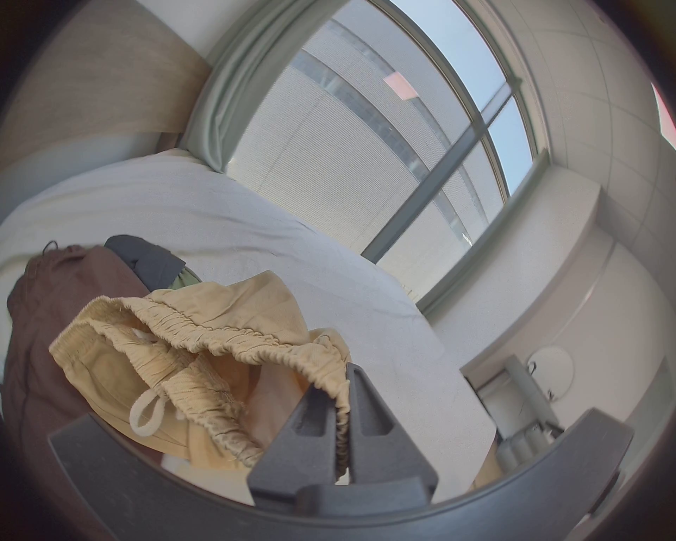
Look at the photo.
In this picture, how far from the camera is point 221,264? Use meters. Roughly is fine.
0.39 meters
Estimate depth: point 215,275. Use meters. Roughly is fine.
0.36 meters
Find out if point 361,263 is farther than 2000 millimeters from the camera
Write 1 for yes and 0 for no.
0
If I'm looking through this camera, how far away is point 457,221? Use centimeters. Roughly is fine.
164 centimeters
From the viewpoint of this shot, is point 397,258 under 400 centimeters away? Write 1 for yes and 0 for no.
1
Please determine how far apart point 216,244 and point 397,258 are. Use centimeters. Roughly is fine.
153 centimeters
